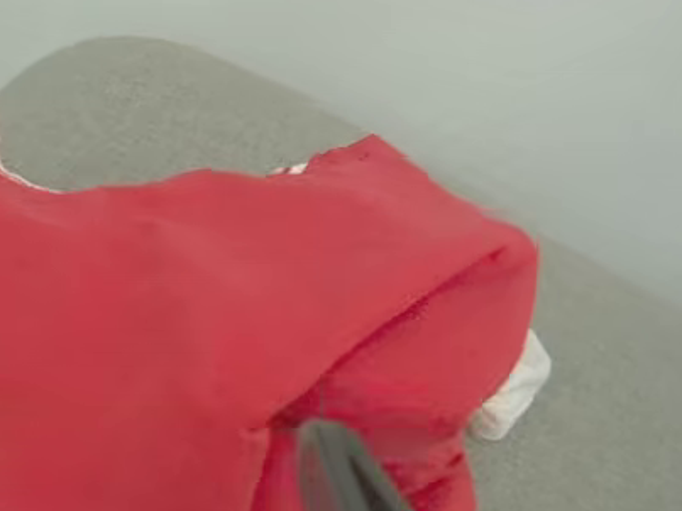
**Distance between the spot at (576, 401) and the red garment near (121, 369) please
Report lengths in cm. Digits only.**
25.2

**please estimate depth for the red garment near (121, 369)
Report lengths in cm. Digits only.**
17.1

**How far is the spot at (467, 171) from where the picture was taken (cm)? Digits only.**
62.5

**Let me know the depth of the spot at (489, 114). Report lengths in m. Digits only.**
0.599

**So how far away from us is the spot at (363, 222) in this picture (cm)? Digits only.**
23.0

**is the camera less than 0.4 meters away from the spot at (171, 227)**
Yes

